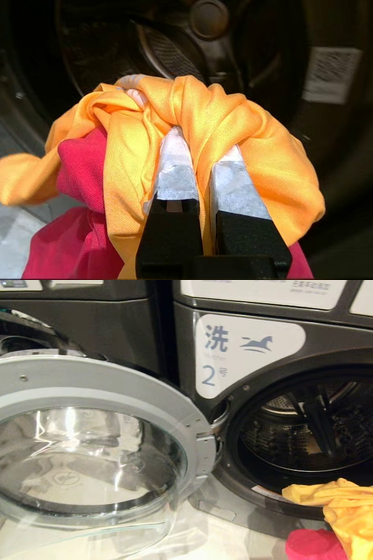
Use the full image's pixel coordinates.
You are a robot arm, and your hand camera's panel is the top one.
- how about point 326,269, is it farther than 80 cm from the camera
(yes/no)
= No
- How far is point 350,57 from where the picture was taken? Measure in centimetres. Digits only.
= 26
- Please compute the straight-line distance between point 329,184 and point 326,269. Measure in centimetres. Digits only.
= 18
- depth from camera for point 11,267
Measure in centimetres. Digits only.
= 64
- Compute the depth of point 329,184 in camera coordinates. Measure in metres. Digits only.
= 0.34
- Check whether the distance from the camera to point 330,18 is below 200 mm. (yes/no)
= No
